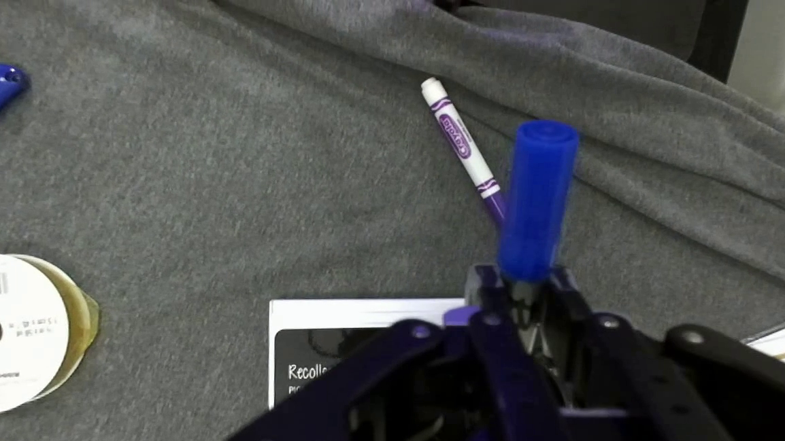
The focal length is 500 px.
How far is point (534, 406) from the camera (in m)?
0.089
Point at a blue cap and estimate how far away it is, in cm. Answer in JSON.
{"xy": [548, 138], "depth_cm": 14.2}
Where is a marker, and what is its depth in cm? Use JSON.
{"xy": [466, 151], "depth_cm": 35.4}
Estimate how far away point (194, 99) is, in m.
0.347
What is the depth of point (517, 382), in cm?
9.5
